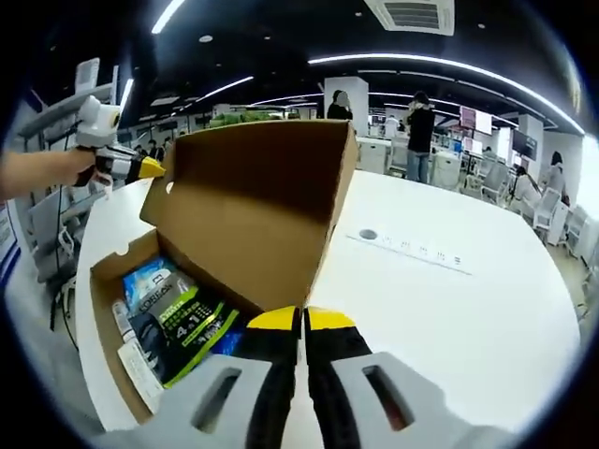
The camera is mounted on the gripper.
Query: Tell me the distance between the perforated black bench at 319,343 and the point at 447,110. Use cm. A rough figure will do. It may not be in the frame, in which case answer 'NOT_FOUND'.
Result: NOT_FOUND
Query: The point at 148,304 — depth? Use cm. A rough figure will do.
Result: 19 cm
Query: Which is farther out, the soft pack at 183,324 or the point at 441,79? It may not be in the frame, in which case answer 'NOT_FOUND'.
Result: The point at 441,79
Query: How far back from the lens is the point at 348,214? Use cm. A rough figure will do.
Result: 51 cm
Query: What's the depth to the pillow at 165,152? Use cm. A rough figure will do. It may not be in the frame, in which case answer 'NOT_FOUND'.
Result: NOT_FOUND
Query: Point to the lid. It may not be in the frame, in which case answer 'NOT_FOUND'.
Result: 253,201
